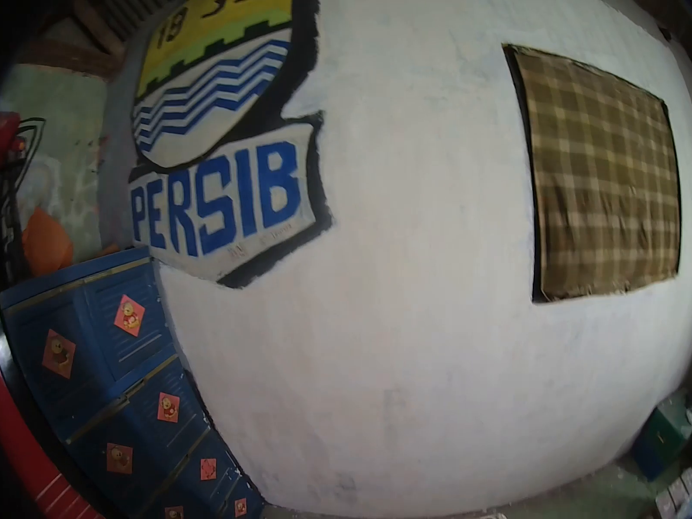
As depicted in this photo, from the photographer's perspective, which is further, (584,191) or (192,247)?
(192,247)

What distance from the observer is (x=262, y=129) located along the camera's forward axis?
2.266 ft

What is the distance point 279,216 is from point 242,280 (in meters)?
0.234

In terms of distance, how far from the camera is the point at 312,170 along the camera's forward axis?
68.3 centimetres

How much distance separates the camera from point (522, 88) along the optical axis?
51.0 cm

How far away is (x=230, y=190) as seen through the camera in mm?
740

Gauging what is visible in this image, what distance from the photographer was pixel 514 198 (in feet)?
1.938

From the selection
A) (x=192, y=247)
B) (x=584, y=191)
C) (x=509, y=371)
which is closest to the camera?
(x=584, y=191)

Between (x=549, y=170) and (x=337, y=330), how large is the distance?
770 millimetres

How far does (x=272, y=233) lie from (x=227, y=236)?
0.525 feet

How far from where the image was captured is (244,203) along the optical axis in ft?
2.425

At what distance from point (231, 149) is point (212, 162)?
0.282 feet

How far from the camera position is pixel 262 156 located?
70.3 cm

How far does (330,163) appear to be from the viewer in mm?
670

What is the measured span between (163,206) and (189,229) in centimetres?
18.0

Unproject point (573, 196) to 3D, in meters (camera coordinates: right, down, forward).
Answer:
(0.648, -0.191, 0.543)

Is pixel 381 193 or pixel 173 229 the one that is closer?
pixel 381 193

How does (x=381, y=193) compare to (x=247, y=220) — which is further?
(x=247, y=220)

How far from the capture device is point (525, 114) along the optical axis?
20.80 inches

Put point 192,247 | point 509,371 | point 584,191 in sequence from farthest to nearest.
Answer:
point 192,247, point 509,371, point 584,191

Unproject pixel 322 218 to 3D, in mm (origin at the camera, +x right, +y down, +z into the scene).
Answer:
(-62, -110, 704)

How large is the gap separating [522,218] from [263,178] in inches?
28.58

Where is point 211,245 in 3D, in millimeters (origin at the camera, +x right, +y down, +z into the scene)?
(-440, -48, 793)
